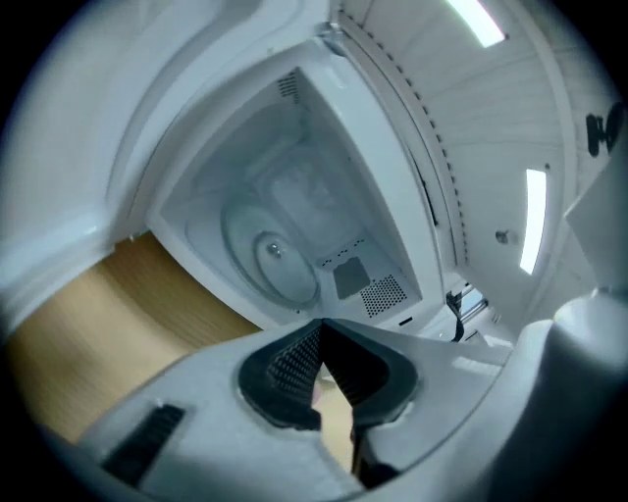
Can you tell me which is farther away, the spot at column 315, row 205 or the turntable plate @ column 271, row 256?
The spot at column 315, row 205.

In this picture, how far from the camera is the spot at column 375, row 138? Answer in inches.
3.6 in.

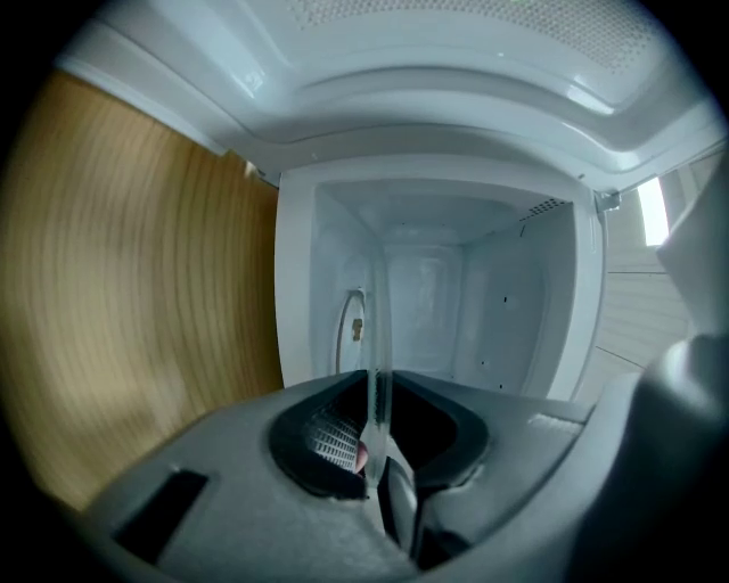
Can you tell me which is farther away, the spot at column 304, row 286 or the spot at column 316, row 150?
The spot at column 304, row 286.

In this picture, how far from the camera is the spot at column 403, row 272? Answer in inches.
13.6 in.

